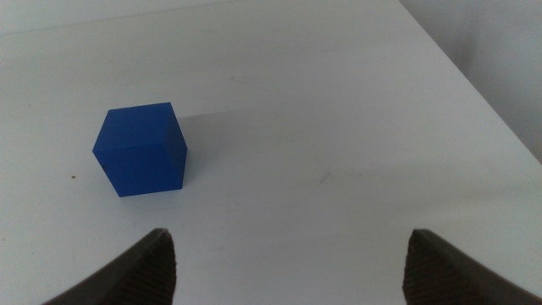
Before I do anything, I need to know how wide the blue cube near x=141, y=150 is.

It measures about 7.5 centimetres.

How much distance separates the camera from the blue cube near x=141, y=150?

Somewhere near 27.7 centimetres.

